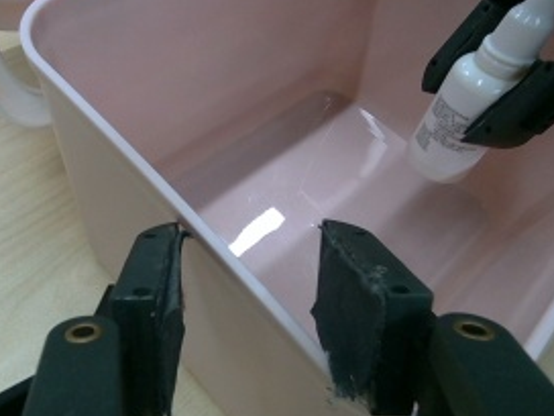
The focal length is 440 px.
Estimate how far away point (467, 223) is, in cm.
27.0
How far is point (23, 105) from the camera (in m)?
0.21
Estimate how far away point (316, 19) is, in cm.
25.1
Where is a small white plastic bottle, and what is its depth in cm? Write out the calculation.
Pixel: (489, 68)
Endpoints: (459, 61), (509, 89)
Apparent size = √((509 − 459)² + (89 − 61)²) = 57 px
Physical size ≈ 2.2 cm
Depth = focal length × physical size / apparent size = 440 × 2.2 / 57 = 17.0 cm
